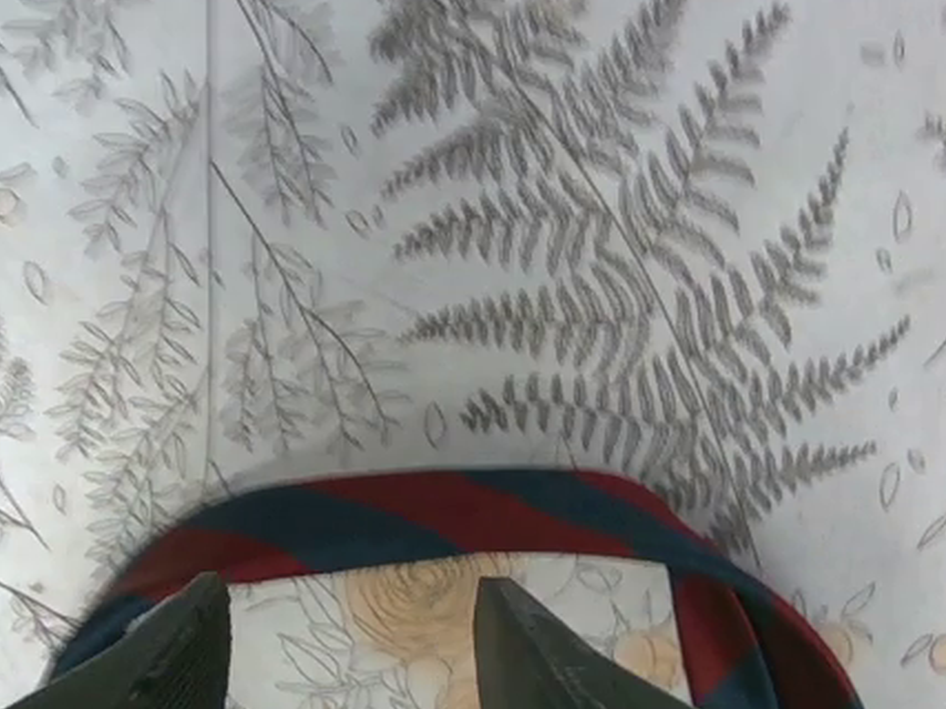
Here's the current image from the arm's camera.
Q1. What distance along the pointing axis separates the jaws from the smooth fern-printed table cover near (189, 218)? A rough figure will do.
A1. 0.09 meters more.

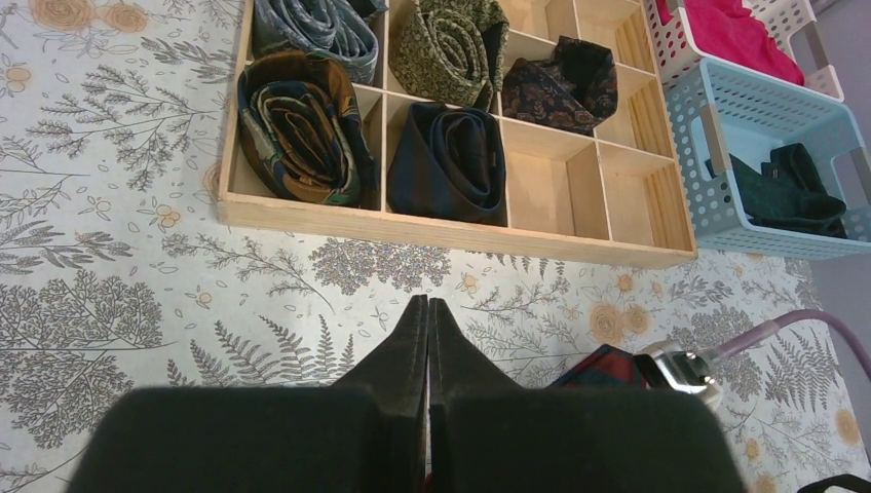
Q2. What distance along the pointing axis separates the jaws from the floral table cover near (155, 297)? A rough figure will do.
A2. 0.09 meters more.

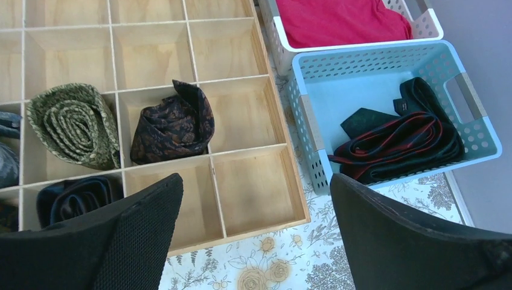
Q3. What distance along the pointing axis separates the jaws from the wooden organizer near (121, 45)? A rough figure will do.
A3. 0.30 meters more.

